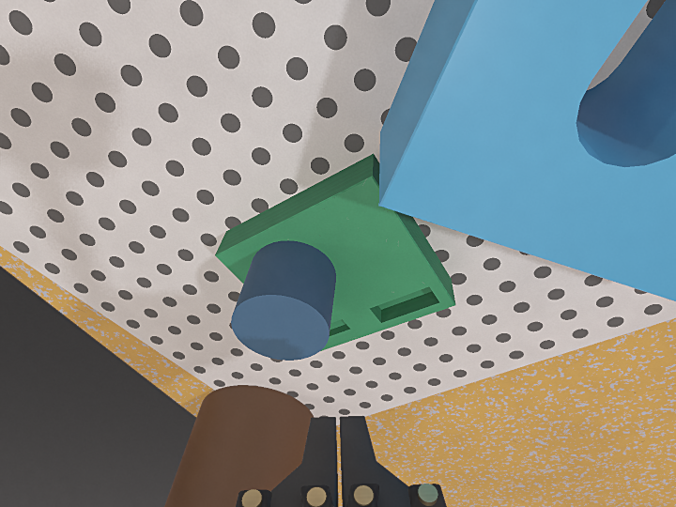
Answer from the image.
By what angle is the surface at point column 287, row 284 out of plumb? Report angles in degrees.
0
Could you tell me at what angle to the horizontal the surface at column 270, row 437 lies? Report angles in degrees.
90
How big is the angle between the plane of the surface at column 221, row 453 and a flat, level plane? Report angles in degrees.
90
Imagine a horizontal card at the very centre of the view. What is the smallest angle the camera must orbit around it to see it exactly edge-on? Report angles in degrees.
50
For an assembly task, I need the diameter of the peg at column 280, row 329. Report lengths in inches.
1.6
